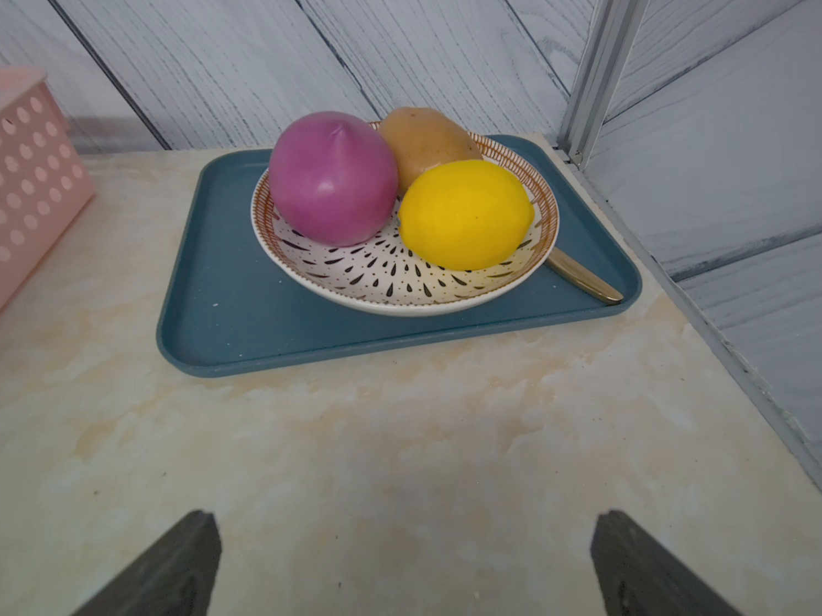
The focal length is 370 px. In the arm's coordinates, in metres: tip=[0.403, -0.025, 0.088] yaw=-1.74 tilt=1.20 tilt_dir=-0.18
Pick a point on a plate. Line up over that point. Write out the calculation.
Plate: at (381, 275)
Spot straight below the gripper: (411, 564)
Gap right in the picture ≈ -0.023 m
Gap up in the picture ≈ 0.135 m
Picture right, in the arm's axes = (cos(yaw), sin(yaw)) = (cos(-1.74), sin(-1.74)) = (-0.168, -0.986)
Picture up, in the arm's axes = (-sin(yaw), cos(yaw)) = (0.986, -0.168)
Move = gap right × picture right + gap up × picture up = -0.023 × (-0.168, -0.986) + 0.135 × (0.986, -0.168) = (0.137, 0.000) m
New position = tip + move = (0.403, -0.025) + (0.137, 0.000) = (0.540, -0.025) m
Length of the move = √(0.137² + 0.000²) = 0.137 m
Already lined up (within 0.02 m)? 0.137 ≥ 0.02, so no
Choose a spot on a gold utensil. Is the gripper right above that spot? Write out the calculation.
Gold utensil: at (587, 282)
Spot straight below the gripper: (411, 564)
Gap right in the picture ≈ 0.113 m
Gap up in the picture ≈ 0.147 m
Picture right, in the arm's axes = (cos(yaw), sin(yaw)) = (cos(-1.74), sin(-1.74)) = (-0.168, -0.986)
Picture up, in the arm's axes = (-sin(yaw), cos(yaw)) = (0.986, -0.168)
Move = gap right × picture right + gap up × picture up = 0.113 × (-0.168, -0.986) + 0.147 × (0.986, -0.168) = (0.126, -0.136) m
New position = tip + move = (0.403, -0.025) + (0.126, -0.136) = (0.529, -0.161) m
Length of the move = √(0.126² + (-0.136)²) = 0.185 m
Lined up (within 0.02 m)? 0.185 ≥ 0.02, so no
